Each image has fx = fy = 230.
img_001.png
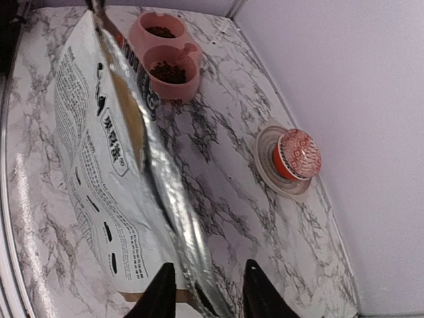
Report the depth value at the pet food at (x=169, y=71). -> In this image, the depth of the pet food at (x=169, y=71) is roughly 0.495 m.
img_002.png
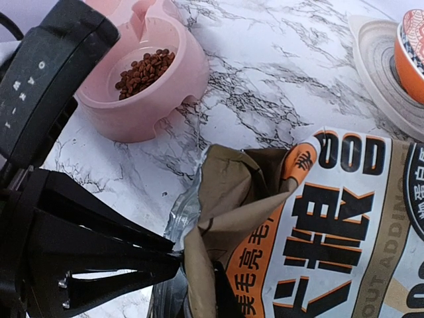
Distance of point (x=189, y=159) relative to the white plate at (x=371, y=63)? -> The actual distance between the white plate at (x=371, y=63) and point (x=189, y=159) is close to 0.246 m.
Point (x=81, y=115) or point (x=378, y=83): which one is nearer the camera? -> From the camera's viewpoint, the closer of point (x=81, y=115) and point (x=378, y=83) is point (x=378, y=83).
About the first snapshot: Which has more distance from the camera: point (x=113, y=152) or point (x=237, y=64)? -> Checking point (x=237, y=64) against point (x=113, y=152), the farther from the camera turns out to be point (x=237, y=64).
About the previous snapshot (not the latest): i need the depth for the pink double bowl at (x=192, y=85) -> The distance from the camera to the pink double bowl at (x=192, y=85) is 0.477 m.
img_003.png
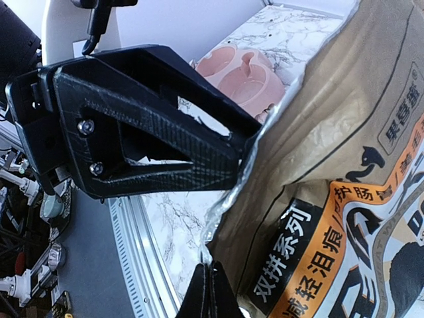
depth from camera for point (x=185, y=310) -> The range from the camera to point (x=185, y=310) is 0.060 m.
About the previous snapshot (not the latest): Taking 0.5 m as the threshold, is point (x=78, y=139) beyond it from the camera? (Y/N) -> N
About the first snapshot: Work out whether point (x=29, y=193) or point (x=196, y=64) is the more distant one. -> Between point (x=196, y=64) and point (x=29, y=193), the one that lies farther from the camera is point (x=196, y=64).
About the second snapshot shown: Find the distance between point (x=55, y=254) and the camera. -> Point (x=55, y=254) appears at a camera distance of 0.065 m.
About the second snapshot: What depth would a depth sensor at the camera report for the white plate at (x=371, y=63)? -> The image puts the white plate at (x=371, y=63) at a depth of 0.211 m.
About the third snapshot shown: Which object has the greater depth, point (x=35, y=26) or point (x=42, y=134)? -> As for point (x=35, y=26) and point (x=42, y=134), the farther away is point (x=35, y=26).
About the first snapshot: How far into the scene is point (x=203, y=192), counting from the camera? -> Along the camera's viewing axis, point (x=203, y=192) is 0.431 m out.
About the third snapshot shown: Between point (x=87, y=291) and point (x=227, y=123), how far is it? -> Measured in 3D, the distance from point (x=227, y=123) to point (x=87, y=291) is 0.656 m.
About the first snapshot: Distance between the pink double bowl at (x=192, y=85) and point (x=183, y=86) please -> Between the pink double bowl at (x=192, y=85) and point (x=183, y=86), the distance is 0.028 m.
